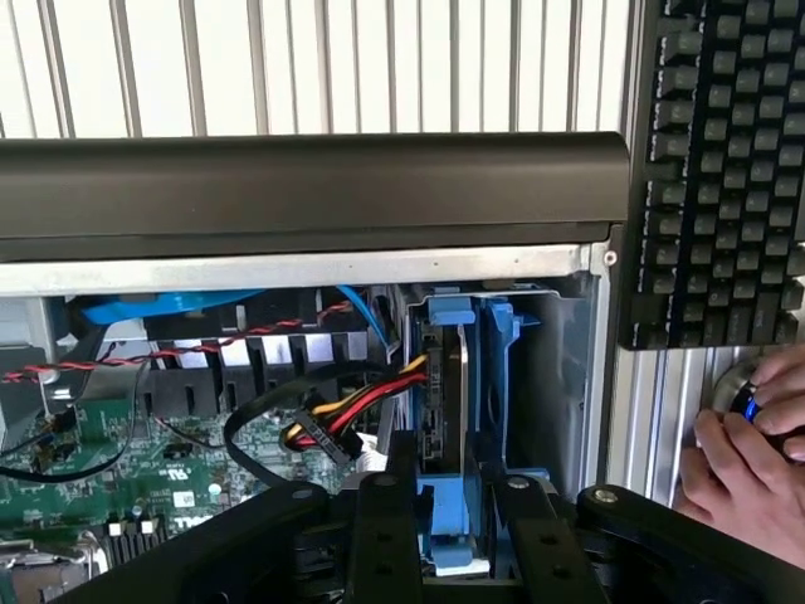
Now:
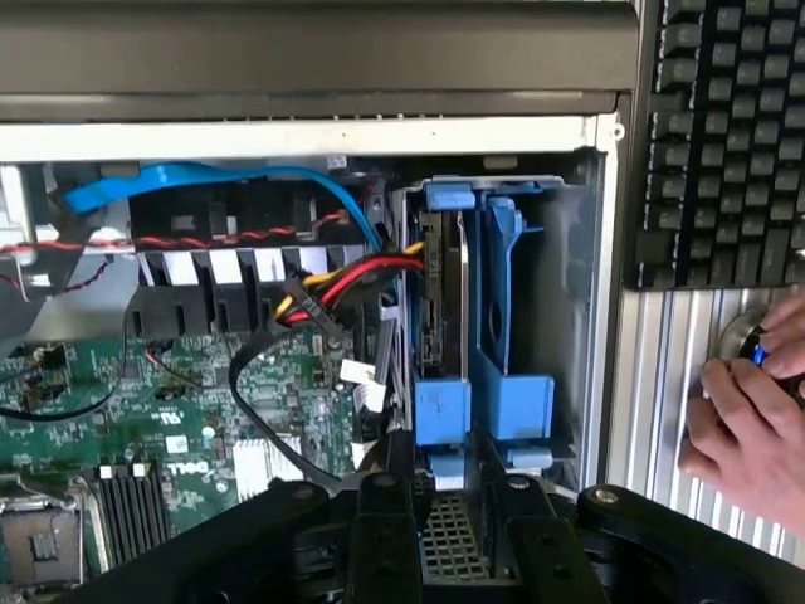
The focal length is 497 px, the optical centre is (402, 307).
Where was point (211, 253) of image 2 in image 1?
[221, 340]
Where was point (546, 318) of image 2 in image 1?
[542, 403]
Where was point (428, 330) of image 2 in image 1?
[429, 430]
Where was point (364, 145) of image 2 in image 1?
[369, 274]
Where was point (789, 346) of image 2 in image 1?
[777, 405]
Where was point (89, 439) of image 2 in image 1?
[99, 495]
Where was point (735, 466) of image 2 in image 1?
[727, 516]
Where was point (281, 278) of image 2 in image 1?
[287, 361]
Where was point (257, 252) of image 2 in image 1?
[264, 338]
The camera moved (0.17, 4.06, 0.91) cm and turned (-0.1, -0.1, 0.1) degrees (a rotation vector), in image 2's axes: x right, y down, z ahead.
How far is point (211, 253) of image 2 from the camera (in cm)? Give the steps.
Same point in image 1: (221, 340)
Lens distortion: small
Corrected for the turn = (221, 340) rotated by (0.1, 0.1, -0.1) degrees = (222, 339)
Disparity in y = 339 - 253 = 86 px
Pixels from centre = 339 - 307 = 32 px
Depth = (focal length * move down - pixels from centre * move ahead) / disparity = (497 * 4.06 - 32 * 0.91) / 86 = (2017.82 - 29.12) / 86 = 1988.7 / 86 = 23.1 cm
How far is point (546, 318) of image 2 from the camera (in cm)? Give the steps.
Same point in image 1: (542, 403)
Lens distortion: small
Corrected for the turn = (542, 403) rotated by (0.1, 0.1, -0.1) degrees = (543, 402)
Disparity in y = 402 - 318 = 84 px
Pixels from centre = 402 - 307 = 95 px
Depth = (focal length * move down - pixels from centre * move ahead) / disparity = (497 * 4.06 - 95 * 0.91) / 84 = (2017.82 - 86.45) / 84 = 1931.37 / 84 = 23.0 cm
